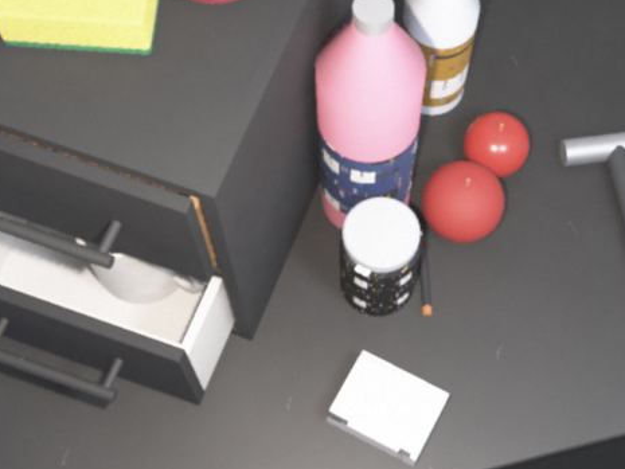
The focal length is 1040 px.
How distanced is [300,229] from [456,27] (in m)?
0.247

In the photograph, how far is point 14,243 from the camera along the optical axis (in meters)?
1.014

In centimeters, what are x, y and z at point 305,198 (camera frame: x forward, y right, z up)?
(100.8, -0.6, 3.5)

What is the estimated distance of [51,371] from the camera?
0.890 meters

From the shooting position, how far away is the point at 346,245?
34.97 inches

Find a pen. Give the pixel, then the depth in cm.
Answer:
[425, 281], 99.5 cm

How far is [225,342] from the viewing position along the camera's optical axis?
0.971 metres

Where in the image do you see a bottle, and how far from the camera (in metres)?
(442, 28), 0.947 metres

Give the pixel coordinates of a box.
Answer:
[387,407]

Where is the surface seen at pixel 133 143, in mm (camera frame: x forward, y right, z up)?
(723, -120, 62)

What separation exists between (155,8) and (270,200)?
0.620 ft

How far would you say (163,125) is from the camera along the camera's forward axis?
728mm

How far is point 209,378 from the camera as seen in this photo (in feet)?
3.137

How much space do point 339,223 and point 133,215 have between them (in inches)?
11.94

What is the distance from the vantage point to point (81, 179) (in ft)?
2.403

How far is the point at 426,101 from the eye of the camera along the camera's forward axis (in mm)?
1057
